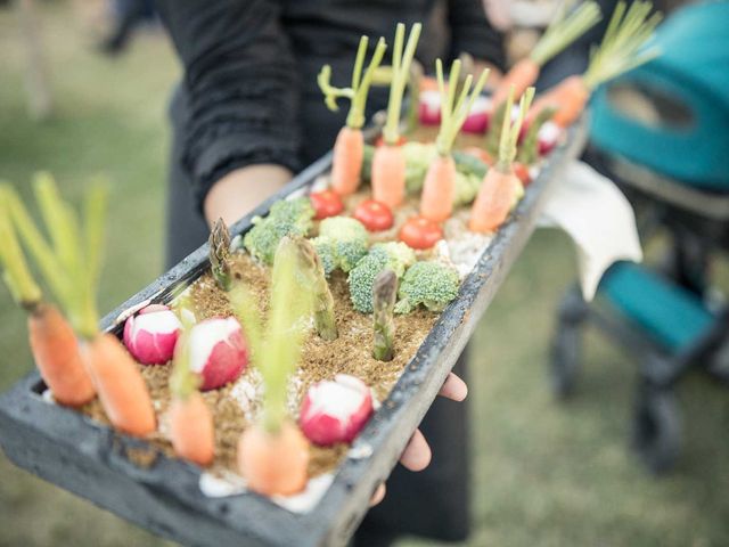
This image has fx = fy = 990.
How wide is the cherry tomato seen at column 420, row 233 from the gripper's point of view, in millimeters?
~23 mm
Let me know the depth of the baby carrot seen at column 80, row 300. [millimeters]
~372 mm
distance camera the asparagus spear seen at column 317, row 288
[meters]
~0.454 m
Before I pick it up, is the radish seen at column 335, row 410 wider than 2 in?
no
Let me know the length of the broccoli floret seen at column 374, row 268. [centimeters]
~3.8 cm
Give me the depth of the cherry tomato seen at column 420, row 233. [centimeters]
~53.9 cm
